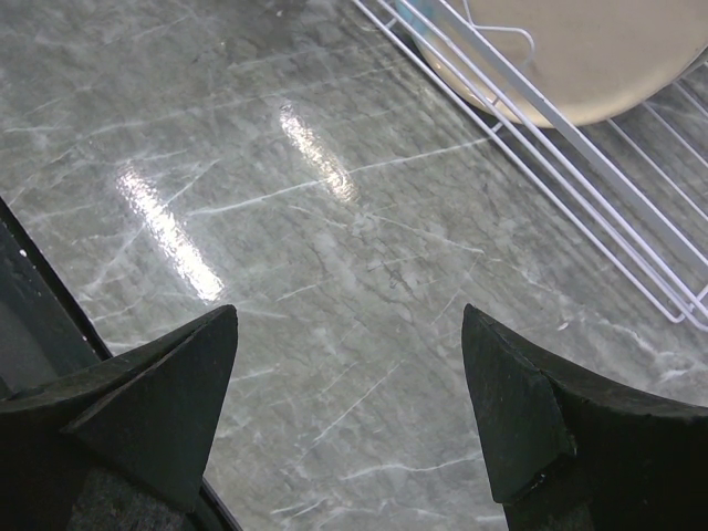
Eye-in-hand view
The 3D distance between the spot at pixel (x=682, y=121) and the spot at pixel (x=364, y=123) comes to 25.5 centimetres.
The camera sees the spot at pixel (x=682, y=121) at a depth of 34.6 centimetres.
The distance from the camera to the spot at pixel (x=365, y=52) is 34.2 centimetres.
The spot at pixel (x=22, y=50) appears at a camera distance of 33.4 centimetres.
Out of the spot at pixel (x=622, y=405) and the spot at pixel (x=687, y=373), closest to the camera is the spot at pixel (x=622, y=405).
